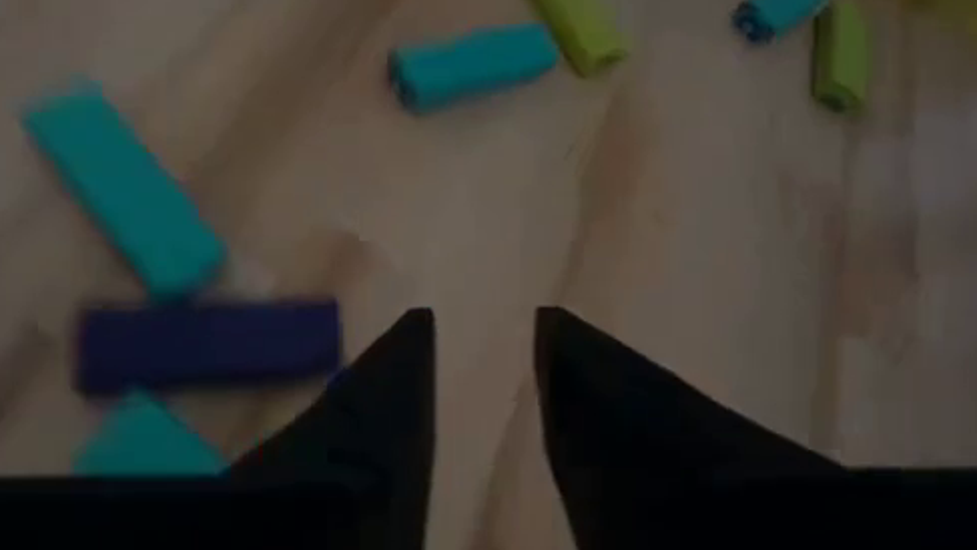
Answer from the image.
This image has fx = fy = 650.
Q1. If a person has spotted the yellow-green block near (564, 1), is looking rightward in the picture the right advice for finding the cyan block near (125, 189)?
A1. no

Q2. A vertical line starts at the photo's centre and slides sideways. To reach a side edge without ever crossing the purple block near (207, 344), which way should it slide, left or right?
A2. right

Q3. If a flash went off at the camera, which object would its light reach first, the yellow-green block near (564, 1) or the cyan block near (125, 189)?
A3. the cyan block

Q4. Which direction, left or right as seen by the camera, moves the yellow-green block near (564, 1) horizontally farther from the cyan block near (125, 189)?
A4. right

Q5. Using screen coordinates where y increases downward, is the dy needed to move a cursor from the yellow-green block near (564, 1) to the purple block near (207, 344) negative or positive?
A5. positive

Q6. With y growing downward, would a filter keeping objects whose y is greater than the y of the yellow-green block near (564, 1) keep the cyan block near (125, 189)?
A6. yes

